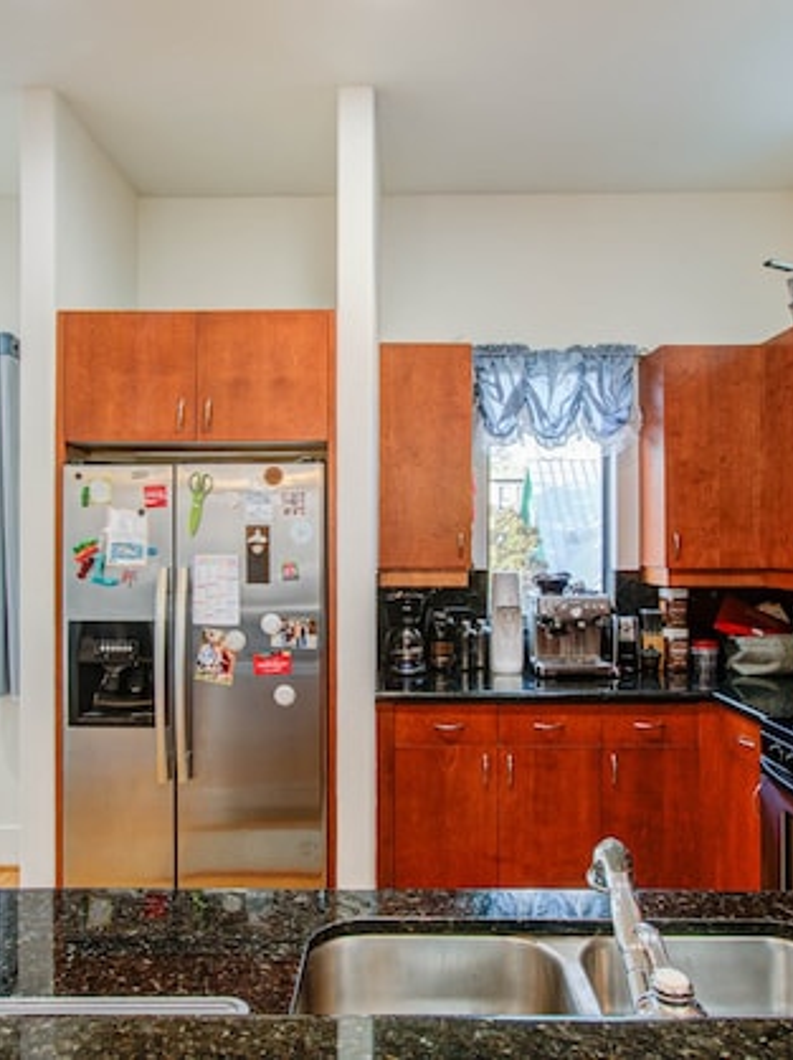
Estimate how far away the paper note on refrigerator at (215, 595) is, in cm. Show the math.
Opposite edges: (215, 554), (215, 627)
Physical size ≈ 25.2 cm
Size in pixels = 627 − 554 = 73 px
Focal length ≈ 780 px
Distance from the camera = focal length × physical size / size in pixels = 780 × 25.2 / 73 = 269.3 cm
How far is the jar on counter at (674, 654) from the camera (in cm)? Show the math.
Opposite edges: (674, 627), (674, 676)
Physical size ≈ 20.2 cm
Size in pixels = 676 − 627 = 49 px
Distance from the camera = focal length × physical size / size in pixels = 780 × 20.2 / 49 = 321.6 cm
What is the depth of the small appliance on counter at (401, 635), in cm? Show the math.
Opposite edges: (402, 590), (404, 679)
Physical size ≈ 37.0 cm
Size in pixels = √((404 − 402)² + (679 − 590)²) = 89 px
Distance from the camera = focal length × physical size / size in pixels = 780 × 37.0 / 89 = 324.3 cm
